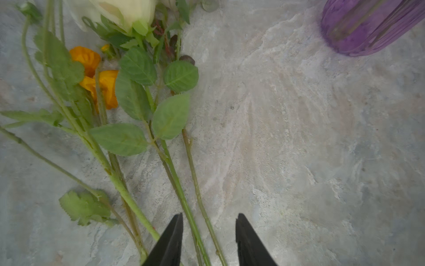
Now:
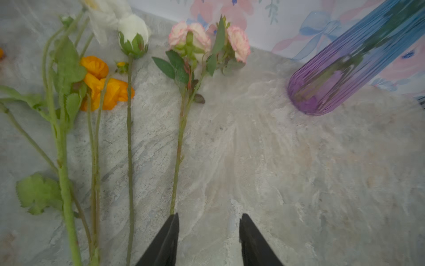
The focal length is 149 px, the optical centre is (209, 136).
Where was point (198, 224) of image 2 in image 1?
[220, 220]
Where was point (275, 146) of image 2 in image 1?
[304, 114]
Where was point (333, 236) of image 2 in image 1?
[377, 208]
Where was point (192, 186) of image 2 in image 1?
[208, 184]
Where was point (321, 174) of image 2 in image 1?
[366, 137]
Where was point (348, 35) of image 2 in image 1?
out of view
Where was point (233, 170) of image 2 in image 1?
[252, 156]
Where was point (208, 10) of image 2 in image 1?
out of view
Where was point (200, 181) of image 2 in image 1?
[216, 176]
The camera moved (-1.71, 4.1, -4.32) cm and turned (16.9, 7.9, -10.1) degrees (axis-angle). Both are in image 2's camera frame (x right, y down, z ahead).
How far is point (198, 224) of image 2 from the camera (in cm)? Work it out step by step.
In image 1: (220, 220)
Lens distortion: small, but non-square pixels can throw off triangulation
Depth ~ 19.2 cm
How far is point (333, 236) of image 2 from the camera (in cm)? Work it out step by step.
In image 1: (377, 208)
Lens distortion: small, but non-square pixels can throw off triangulation
Depth ~ 23.4 cm
